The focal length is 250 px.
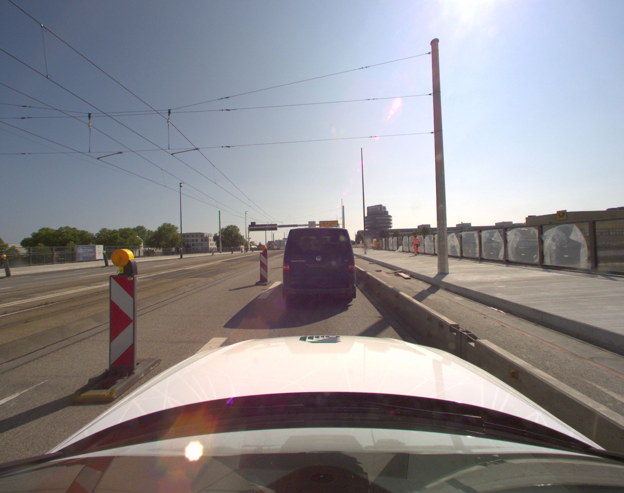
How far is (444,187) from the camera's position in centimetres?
1012

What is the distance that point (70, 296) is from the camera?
6.93 m

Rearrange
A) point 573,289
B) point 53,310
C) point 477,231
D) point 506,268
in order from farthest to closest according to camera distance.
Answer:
point 477,231
point 506,268
point 573,289
point 53,310

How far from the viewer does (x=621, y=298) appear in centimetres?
514

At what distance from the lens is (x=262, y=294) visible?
24.8ft

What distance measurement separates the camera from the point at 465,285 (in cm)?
757

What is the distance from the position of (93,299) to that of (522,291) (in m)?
11.1

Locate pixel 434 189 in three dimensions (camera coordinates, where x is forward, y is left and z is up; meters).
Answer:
(10.12, -5.07, 2.35)

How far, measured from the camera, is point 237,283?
32.2 feet

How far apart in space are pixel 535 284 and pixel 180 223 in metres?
45.3

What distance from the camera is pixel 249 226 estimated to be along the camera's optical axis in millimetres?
79060

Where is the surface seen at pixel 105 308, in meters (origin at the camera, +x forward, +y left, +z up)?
(5.42, 4.42, -1.32)

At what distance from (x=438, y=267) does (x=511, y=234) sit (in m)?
5.28

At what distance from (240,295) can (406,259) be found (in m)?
13.9

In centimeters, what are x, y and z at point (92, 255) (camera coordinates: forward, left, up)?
(3047, 2654, -99)

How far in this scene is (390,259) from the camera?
18244mm

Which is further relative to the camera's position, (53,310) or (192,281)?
(192,281)

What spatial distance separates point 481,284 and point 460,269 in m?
3.98

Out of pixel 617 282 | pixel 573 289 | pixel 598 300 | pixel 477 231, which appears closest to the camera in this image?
pixel 598 300

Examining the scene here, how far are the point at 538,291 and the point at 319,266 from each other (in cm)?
567

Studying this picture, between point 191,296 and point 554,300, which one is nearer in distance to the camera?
point 554,300

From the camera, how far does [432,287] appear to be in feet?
28.4
